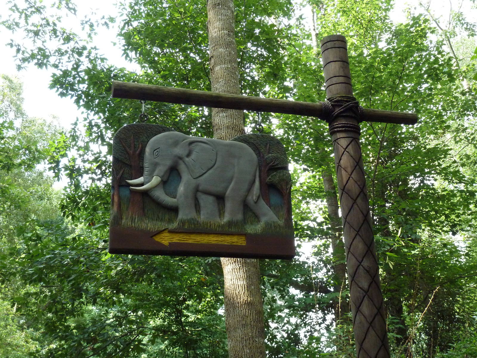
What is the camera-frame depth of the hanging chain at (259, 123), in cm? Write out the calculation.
Edge pixels: (257, 112), (261, 132)
Actual size across the line of sight ≈ 13.1 cm
Apparent size = √((261 - 257)² + (132 - 112)²) = 20 px
Focal length ≈ 660 px
Distance = focal length · actual size / apparent size = 660 · 13.1 / 20 = 432.3 cm
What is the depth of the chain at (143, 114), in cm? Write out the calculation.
Edge pixels: (144, 100), (142, 122)
Actual size across the line of sight ≈ 12.9 cm
Apparent size = √((144 - 142)² + (122 - 100)²) = 22 px
Distance = focal length · actual size / apparent size = 660 · 12.9 / 22 = 387.0 cm
